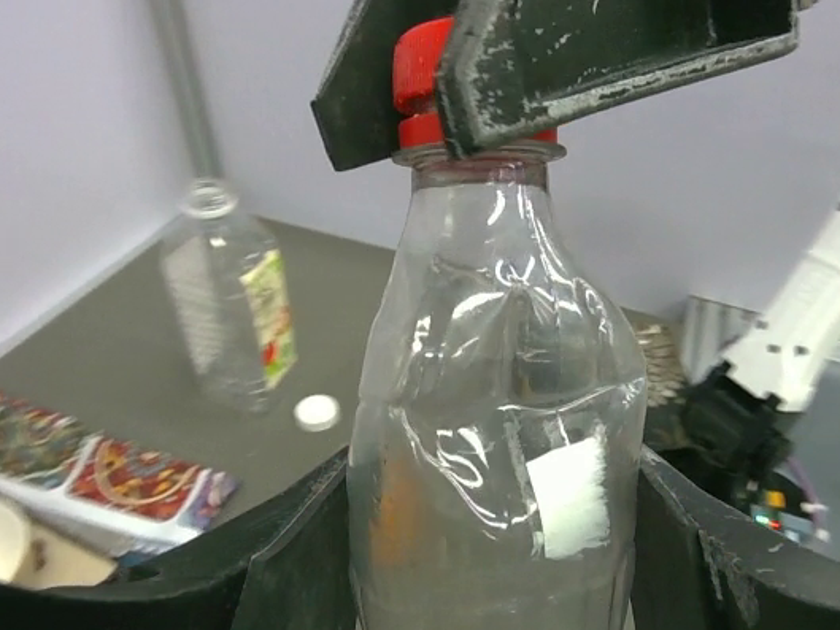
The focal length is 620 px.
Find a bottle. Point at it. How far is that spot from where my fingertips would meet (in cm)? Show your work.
Where the fingertips would meet: pixel (494, 458), depth ≈ 14.9 cm
Bottle: pixel (494, 449), depth ≈ 10.1 cm
Ahead = object depth - fingertip depth = 10.1 - 14.9 = -4.8 cm
Right of the fingertips ≈ 0.0 cm
Down from the fingertips ≈ -0.8 cm
Distance = √(ahead² + right² + down²) = √((-4.8)² + 0.0² + (-0.8)²) = 4.9 cm
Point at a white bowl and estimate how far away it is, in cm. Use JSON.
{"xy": [0, 524], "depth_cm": 44.8}
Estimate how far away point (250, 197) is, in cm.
93.8
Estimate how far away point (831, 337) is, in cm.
45.9
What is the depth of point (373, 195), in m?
0.856
